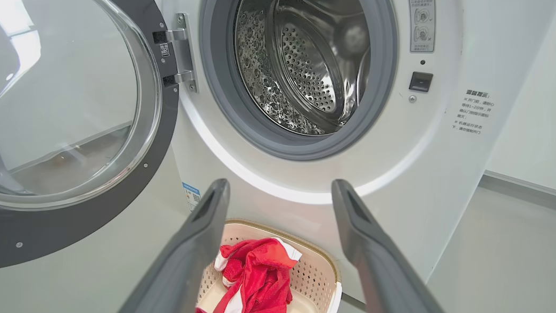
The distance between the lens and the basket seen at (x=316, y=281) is 50.8 cm.
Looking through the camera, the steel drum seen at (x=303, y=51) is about 79.8 cm away.
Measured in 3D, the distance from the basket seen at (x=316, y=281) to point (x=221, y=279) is 21.1 cm.
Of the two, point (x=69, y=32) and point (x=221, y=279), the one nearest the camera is point (x=69, y=32).
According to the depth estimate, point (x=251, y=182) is 52.5 cm from the camera.
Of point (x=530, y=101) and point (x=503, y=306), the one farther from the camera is point (x=530, y=101).
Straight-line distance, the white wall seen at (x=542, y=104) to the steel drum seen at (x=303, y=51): 68.2 cm.
